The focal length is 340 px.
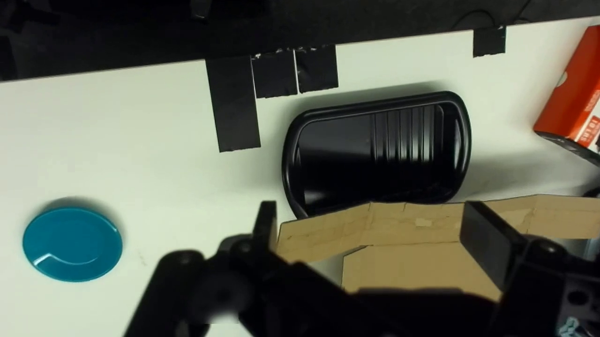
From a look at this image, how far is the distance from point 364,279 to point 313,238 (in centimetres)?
10.3

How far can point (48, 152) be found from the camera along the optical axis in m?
0.37

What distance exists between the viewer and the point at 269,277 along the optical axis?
9.3 centimetres

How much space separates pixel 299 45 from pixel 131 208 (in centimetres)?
87.5

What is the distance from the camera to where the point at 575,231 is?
45.6 centimetres

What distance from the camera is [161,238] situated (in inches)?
16.97

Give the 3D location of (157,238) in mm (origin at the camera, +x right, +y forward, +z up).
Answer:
(-179, 430, -85)

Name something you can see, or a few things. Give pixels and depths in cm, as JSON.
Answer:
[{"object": "teal plate", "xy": [72, 244], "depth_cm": 40.2}, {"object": "orange Velcro box", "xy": [572, 103], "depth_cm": 46.1}, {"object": "black tray", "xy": [375, 154], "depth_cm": 46.5}, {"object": "lid", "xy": [417, 267], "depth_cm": 42.3}]

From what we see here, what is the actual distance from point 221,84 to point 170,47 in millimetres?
774

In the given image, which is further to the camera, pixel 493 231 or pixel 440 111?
pixel 440 111

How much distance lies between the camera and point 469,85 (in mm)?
469

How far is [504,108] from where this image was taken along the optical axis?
1.614ft

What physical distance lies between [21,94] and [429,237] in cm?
47.1

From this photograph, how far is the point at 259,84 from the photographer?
0.41 meters

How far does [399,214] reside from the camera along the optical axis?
382 mm

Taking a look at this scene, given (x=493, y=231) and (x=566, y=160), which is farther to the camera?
(x=566, y=160)

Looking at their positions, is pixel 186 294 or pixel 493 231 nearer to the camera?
pixel 186 294

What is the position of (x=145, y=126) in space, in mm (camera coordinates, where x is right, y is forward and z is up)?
(-176, 389, 50)
